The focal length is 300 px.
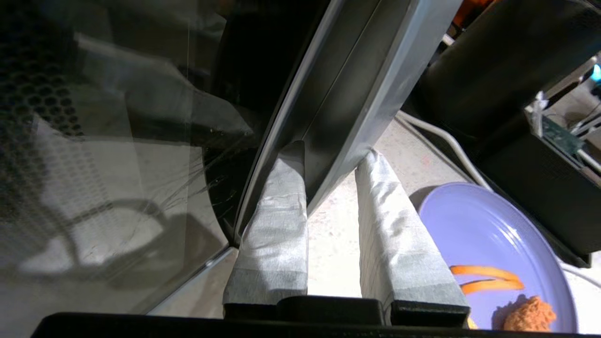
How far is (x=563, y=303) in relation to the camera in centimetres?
30.6

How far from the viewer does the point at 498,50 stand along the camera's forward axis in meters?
0.33

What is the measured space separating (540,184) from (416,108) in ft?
0.55

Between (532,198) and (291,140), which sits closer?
(291,140)

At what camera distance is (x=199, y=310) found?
0.659 ft

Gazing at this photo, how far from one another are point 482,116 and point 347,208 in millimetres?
226

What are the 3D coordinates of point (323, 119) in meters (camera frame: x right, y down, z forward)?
(0.009, -0.020, 0.121)

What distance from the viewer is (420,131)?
37.8 centimetres

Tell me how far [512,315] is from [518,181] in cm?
15.7

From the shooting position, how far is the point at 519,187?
1.192 ft

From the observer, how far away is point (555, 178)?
33.7 cm

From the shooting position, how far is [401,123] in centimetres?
37.5

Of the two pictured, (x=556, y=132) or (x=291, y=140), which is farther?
(x=556, y=132)

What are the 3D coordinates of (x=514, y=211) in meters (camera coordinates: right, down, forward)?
(0.239, 0.047, 0.339)

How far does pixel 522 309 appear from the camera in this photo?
29.2 cm

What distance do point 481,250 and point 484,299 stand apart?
0.158ft

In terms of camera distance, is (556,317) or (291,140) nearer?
(291,140)

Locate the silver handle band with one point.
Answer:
[396, 80]
